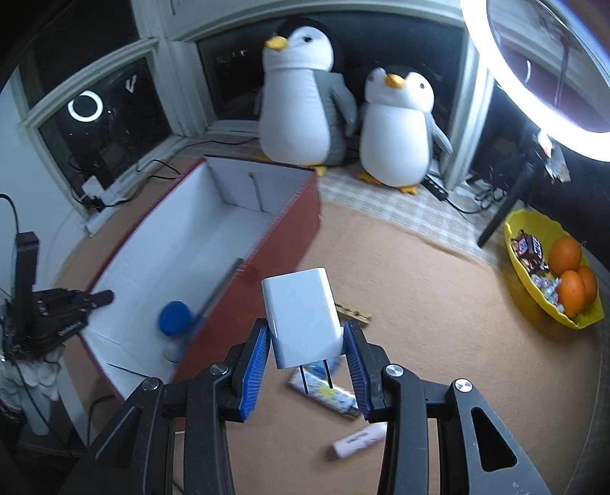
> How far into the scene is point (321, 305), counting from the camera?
115 mm
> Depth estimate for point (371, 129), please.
312 mm
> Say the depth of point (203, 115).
558 mm
